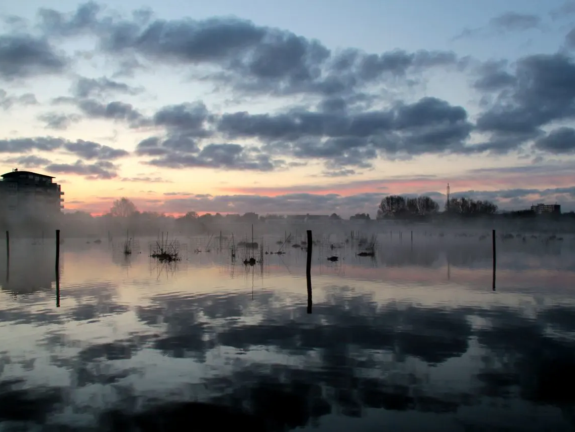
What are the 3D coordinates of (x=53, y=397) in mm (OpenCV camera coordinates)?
(-4482, 3475, 8786)

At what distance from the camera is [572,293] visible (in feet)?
72.3

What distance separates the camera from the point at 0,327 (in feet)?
48.6

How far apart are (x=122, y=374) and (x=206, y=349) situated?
2.59 meters

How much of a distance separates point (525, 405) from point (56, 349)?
439 inches

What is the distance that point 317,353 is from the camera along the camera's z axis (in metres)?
11.8

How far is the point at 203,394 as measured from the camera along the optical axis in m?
8.99

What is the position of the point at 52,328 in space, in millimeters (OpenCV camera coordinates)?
(-7535, 3602, 14678)

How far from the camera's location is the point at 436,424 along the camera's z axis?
25.1 ft

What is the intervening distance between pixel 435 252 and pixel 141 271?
34829 millimetres

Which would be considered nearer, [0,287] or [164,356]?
[164,356]

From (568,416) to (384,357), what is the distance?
4.17 meters

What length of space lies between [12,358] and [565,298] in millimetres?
21499

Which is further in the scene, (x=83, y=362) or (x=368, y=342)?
(x=368, y=342)

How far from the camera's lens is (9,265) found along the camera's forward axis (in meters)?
38.3

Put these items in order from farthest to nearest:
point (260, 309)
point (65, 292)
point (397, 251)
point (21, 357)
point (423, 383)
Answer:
point (397, 251), point (65, 292), point (260, 309), point (21, 357), point (423, 383)

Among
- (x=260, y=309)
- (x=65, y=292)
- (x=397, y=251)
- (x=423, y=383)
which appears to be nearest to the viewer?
(x=423, y=383)

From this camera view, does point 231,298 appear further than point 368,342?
Yes

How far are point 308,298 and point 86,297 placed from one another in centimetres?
1030

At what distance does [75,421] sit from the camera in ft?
25.4

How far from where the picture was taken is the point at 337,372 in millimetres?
10201

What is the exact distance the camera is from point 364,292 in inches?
907

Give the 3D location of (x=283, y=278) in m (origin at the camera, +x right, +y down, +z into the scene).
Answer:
(-0.26, 3.99, 29.29)
